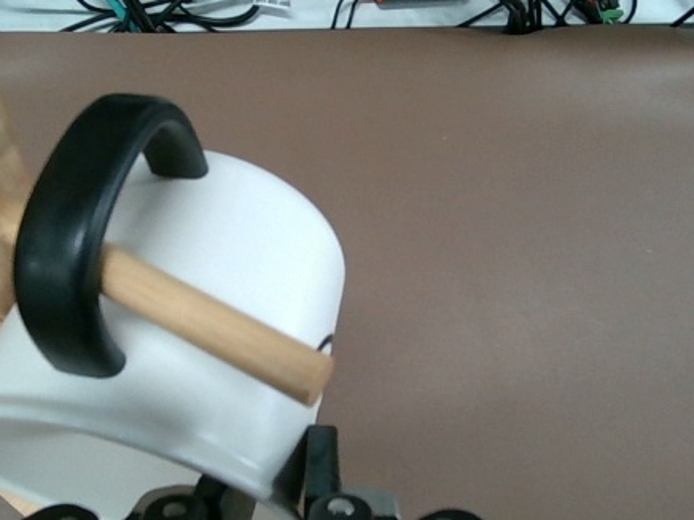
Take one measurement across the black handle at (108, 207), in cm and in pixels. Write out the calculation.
Physical size ≈ 5.3 cm
Opposite edges: (45, 354), (155, 98)
Size in pixels = √((155 - 45)² + (354 - 98)²) = 279 px
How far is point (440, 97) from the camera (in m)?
0.553
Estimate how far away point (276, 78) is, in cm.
51.8
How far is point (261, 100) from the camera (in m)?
0.508
